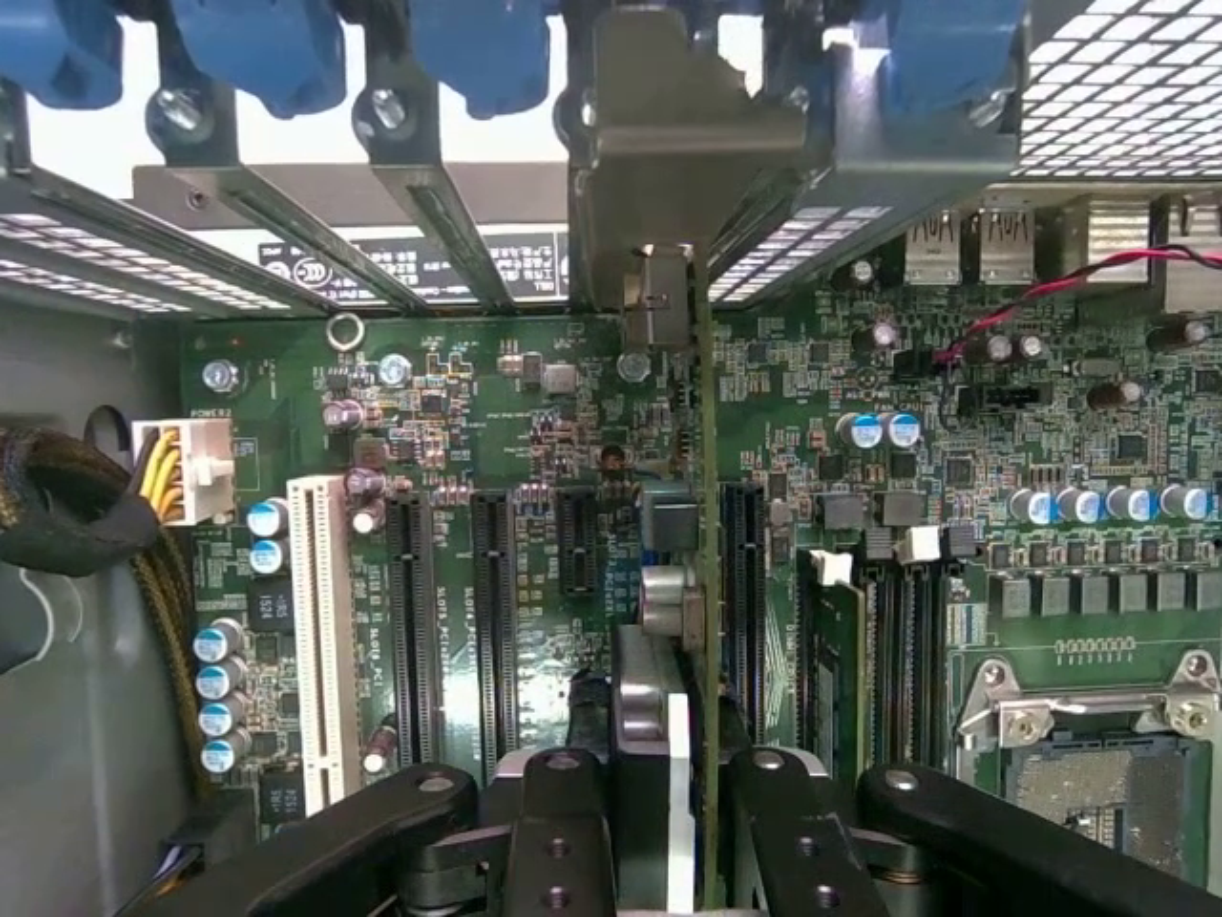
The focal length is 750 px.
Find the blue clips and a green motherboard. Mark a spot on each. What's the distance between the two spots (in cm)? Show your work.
Blue clips: at (480, 46), depth ~ 6.6 cm
Green motherboard: at (537, 440), depth ~ 18.5 cm
Offset across the image ~ 3.1 cm
Depth offset = 18.5 - 6.6 = 11.9 cm
Total distance = sqrt(offset across the image**2 + depth offset**2) = sqrt(3.1**2 + 11.9**2) = 12.3 cm
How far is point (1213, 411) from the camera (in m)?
0.194
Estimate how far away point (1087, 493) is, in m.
0.185
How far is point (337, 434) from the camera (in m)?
0.183
